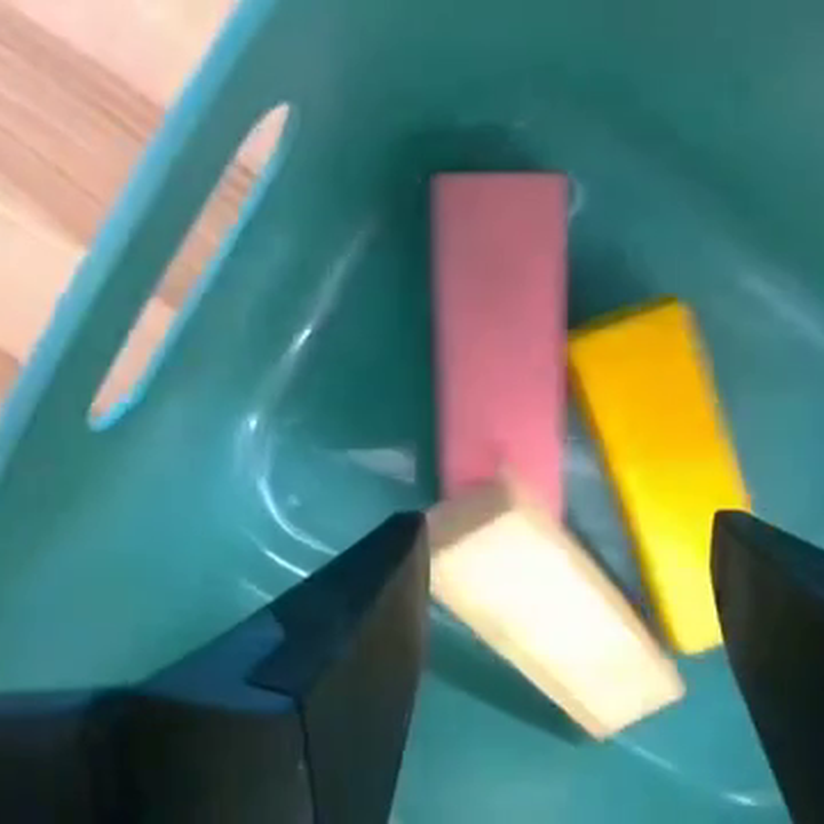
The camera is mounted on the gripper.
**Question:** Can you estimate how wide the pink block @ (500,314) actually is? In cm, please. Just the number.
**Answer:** 2.4

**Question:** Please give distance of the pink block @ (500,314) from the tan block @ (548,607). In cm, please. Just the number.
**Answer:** 5.4

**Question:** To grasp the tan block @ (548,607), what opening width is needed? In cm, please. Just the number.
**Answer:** 2.5

